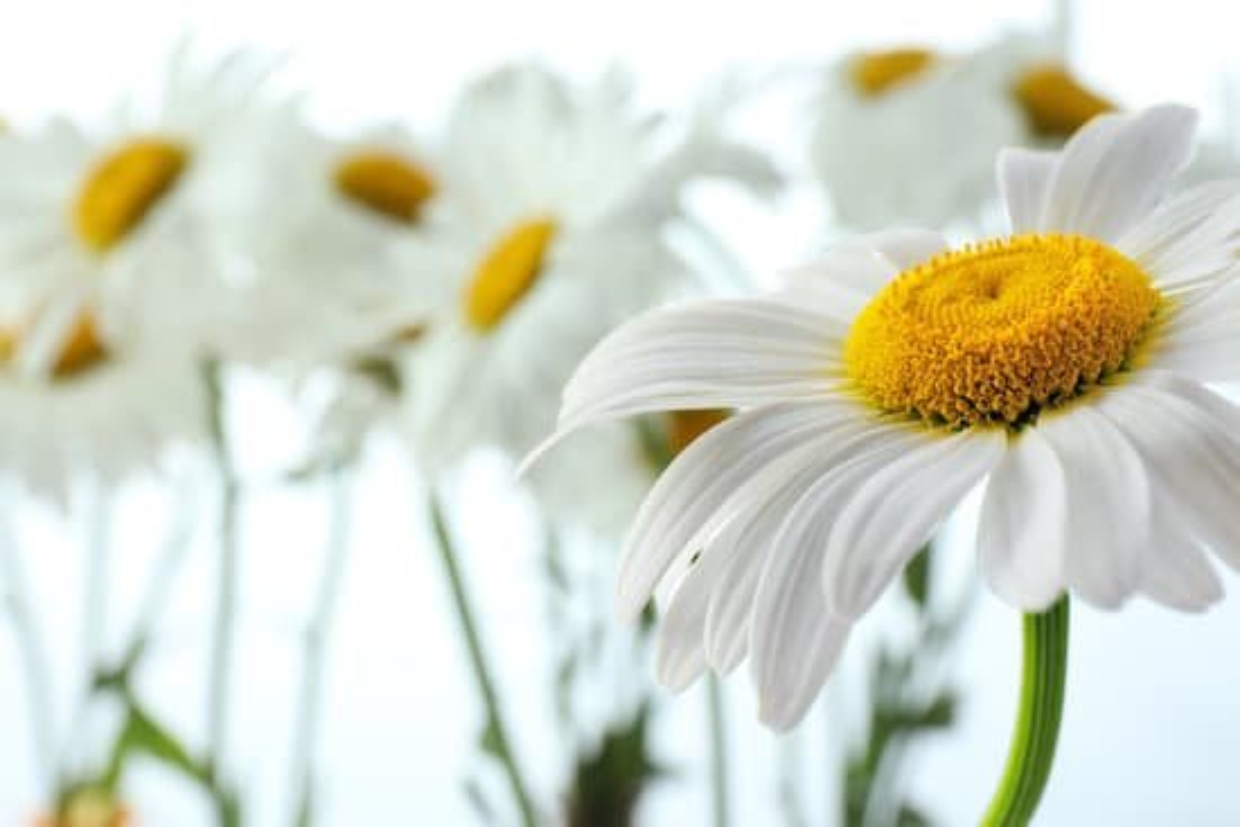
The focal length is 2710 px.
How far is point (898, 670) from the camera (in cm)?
36.2
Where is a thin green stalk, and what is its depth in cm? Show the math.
Position in the image: (222, 584)
Opposite edges: (217, 363), (222, 819)
Span in pixels = sqrt((222 - 217)**2 + (819 - 363)**2) = 456 px
True span ~ 6.4 cm
Depth = focal length * true span / span in pixels = 2710 * 6.4 / 456 = 38.0 cm
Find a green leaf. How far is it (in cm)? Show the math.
Position in the image: (161, 744)
Opposite edges: (127, 722), (208, 783)
Span in pixels = sqrt((208 - 127)**2 + (783 - 722)**2) = 101 px
True span ~ 1.3 cm
Depth = focal length * true span / span in pixels = 2710 * 1.3 / 101 = 34.9 cm
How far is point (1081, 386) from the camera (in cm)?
22.4
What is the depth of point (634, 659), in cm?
38.2
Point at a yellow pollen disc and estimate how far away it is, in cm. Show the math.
Position in the image: (999, 330)
Opposite edges: (846, 368), (1157, 291)
Span in pixels = sqrt((1157 - 846)**2 + (368 - 291)**2) = 320 px
True span ~ 2.7 cm
Depth = focal length * true span / span in pixels = 2710 * 2.7 / 320 = 22.9 cm
